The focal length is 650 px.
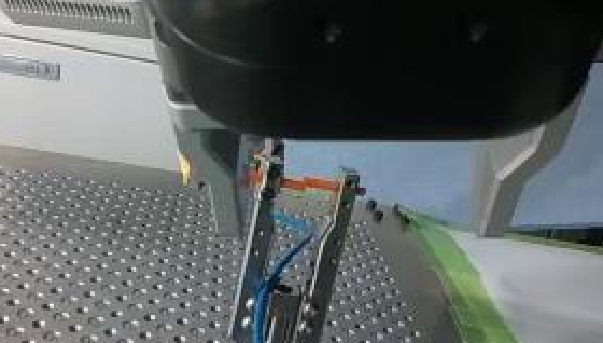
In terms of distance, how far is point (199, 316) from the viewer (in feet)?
1.394

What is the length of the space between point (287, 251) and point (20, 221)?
20.8 centimetres

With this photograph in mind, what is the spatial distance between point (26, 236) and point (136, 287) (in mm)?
102

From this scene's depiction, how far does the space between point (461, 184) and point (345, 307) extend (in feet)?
1.238

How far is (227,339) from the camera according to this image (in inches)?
15.76

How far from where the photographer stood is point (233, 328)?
215mm

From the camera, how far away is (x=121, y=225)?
20.79 inches

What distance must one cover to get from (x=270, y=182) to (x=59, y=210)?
0.377m

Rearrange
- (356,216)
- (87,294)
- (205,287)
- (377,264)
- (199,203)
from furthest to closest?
(356,216)
(199,203)
(377,264)
(205,287)
(87,294)

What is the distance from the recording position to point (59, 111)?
1.094 meters

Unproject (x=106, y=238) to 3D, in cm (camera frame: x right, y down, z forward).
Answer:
(-14.9, 5.1, 50.3)

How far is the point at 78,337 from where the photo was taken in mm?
375

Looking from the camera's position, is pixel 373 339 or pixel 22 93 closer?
pixel 373 339

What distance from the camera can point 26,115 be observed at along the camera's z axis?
1091 millimetres

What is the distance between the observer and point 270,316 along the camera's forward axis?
0.216 m

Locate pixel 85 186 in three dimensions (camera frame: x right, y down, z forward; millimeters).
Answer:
(-195, 14, 593)

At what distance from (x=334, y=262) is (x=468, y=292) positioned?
35.3cm

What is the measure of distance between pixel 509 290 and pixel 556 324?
0.167 feet

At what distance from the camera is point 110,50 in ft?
3.539

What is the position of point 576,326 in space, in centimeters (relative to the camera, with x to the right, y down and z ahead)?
(22.3, 12.6, 52.5)

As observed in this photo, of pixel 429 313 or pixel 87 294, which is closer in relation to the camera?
pixel 87 294

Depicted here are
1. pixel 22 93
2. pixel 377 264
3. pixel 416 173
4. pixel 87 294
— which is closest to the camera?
pixel 87 294
